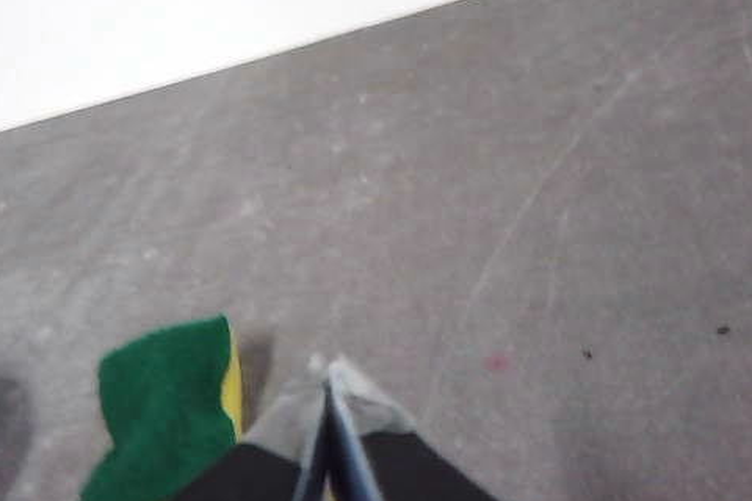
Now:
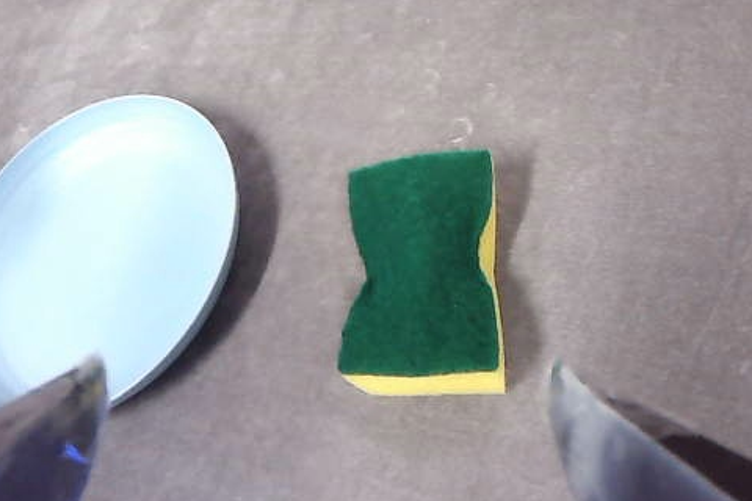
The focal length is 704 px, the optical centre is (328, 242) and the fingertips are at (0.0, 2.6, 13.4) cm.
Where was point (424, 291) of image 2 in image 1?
[165, 427]
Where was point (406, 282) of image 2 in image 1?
[148, 426]
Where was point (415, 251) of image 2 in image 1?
[158, 399]
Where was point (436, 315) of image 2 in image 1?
[175, 443]
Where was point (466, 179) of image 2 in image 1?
[206, 338]
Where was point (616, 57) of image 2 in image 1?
[330, 265]
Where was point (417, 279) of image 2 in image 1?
[159, 420]
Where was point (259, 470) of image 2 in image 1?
out of view
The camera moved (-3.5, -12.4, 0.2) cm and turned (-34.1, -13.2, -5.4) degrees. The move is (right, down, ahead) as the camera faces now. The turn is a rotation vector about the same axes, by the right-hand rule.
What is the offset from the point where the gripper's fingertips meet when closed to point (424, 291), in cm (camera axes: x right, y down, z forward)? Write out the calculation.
Same point in image 1: (165, 427)
Lens distortion: small
Corrected for the turn = (165, 427) rotated by (34.1, 13.2, 5.4) degrees = (336, -15)
Parallax in y = -15 − 291 = -306 px
Pixels from centre = -15 − 242 = -257 px
Depth = (focal length × move down − pixels from centre × move ahead) ÷ parallax = (704 × (-12.4) − (-257) × 0.2) ÷ (-306) = (-8729.6 − (-51.4)) ÷ (-306) = -8678.2 ÷ (-306) = 28.4 cm
Right of the camera = (x − centre x) × depth ÷ focal length = (424 − 328) × 28.4 ÷ 704 = 3.9 cm
Down from the camera = (y − centre y) × depth ÷ focal length = (291 − 242) × 28.4 ÷ 704 = 2.0 cm
Offset = (right, down, depth) − fingertips = (3.9, 2.0, 28.4) − (0.0, 2.6, 13.4) = (3.9, -0.6, 15.0) cm
Between the fingers? no
